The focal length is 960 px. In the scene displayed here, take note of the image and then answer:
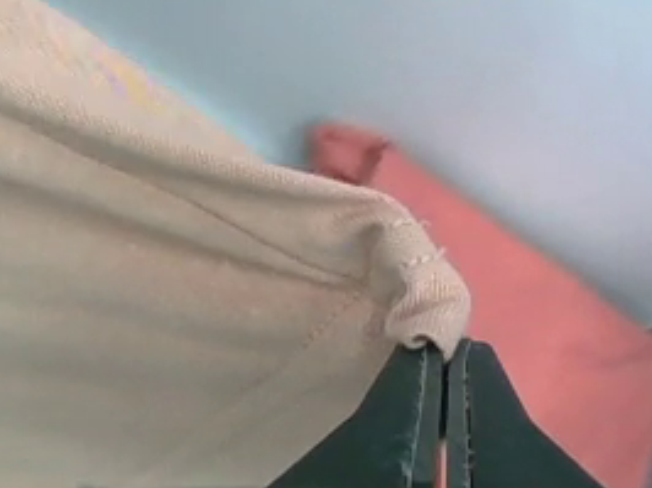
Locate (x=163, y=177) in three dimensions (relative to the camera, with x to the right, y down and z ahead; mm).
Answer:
(-30, -13, 188)

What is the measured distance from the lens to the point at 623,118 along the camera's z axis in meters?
0.533

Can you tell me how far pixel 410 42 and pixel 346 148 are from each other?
3.73 inches

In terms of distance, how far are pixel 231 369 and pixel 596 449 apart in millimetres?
432

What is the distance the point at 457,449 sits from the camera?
95 mm

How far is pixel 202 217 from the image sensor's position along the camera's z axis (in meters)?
0.191

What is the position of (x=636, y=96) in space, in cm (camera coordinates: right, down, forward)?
(17.2, -8.2, 51.7)

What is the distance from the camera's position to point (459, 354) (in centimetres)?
13.1

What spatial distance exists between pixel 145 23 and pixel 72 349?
17.50 inches

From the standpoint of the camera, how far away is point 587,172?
0.579 m

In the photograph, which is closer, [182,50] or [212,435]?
[212,435]

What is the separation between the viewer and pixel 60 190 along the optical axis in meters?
0.187

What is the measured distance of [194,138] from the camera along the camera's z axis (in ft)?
0.615

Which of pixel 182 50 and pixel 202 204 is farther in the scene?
pixel 182 50

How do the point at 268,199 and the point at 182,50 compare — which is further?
the point at 182,50

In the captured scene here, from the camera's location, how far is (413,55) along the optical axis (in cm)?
55.1

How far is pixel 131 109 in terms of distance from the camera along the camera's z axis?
18.6cm

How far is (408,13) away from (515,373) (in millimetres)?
225

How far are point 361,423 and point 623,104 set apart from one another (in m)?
0.461

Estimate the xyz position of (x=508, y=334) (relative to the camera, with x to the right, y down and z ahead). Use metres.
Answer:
(0.114, 0.056, 0.590)

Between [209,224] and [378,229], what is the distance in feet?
0.108
